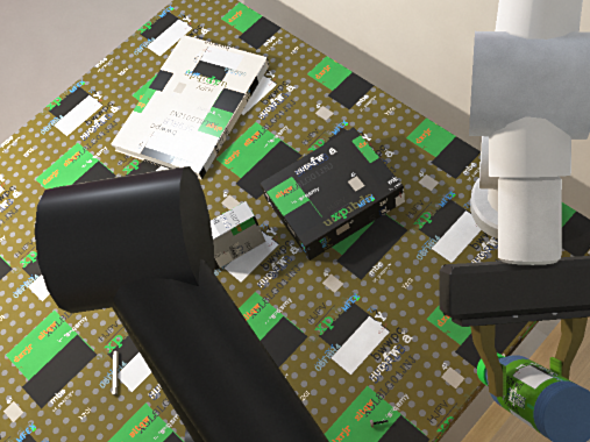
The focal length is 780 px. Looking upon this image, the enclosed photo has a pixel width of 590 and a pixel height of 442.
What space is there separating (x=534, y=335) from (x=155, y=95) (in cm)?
97.2

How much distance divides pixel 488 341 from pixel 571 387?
7.3cm

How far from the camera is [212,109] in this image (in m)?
1.268

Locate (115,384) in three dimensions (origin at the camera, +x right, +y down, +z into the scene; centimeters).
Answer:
(-24.5, 22.4, 107.5)

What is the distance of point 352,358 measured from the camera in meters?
1.044

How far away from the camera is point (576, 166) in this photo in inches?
45.79

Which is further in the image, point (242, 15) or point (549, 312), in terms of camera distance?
point (242, 15)

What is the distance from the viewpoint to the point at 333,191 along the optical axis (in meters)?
1.123

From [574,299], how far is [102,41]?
2.014 meters

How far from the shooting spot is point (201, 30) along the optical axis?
54.55 inches

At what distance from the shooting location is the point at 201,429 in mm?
580

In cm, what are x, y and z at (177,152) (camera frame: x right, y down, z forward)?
(-18.5, -10.7, 123.7)

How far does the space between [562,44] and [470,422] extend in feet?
3.983

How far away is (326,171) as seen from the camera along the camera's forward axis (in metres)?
1.142

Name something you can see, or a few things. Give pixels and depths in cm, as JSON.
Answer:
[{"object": "book", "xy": [191, 105], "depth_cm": 128.0}, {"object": "box", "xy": [235, 234], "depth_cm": 109.8}, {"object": "bottle", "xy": [547, 401], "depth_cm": 56.1}]

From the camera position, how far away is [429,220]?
44.35 inches

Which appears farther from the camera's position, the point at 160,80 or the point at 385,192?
the point at 160,80

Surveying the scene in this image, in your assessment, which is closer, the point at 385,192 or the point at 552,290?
the point at 552,290
